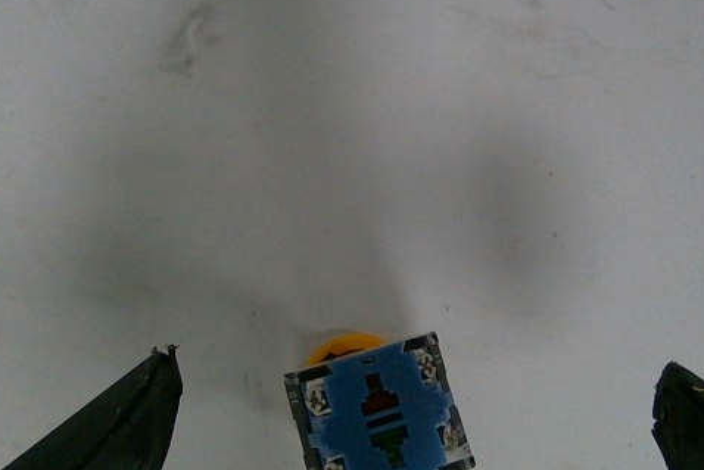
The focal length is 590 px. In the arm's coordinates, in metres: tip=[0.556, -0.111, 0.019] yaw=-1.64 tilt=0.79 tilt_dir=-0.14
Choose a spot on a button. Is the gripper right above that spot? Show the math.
Button: pixel (380, 420)
Going straight down, the gripper lands at: (389, 362)
Offset right in the image ≈ -0.002 m
Offset up in the image ≈ -0.011 m
Image right, in the arm's axes = (cos(yaw), sin(yaw)) = (cos(-1.64), sin(-1.64)) = (-0.069, -0.998)
Image up, in the arm's axes = (-sin(yaw), cos(yaw)) = (0.998, -0.069)
Move = offset right × image right + offset up × image up = -0.002 × (-0.069, -0.998) + (-0.011) × (0.998, -0.069) = (-0.011, 0.003) m
Goal = tip + move = (0.556, -0.111) + (-0.011, 0.003) = (0.545, -0.108) m
Distance to move = √((-0.011)² + 0.003²) = 0.011 m
Lined up (within 0.02 m)? 0.011 < 0.02, so yes
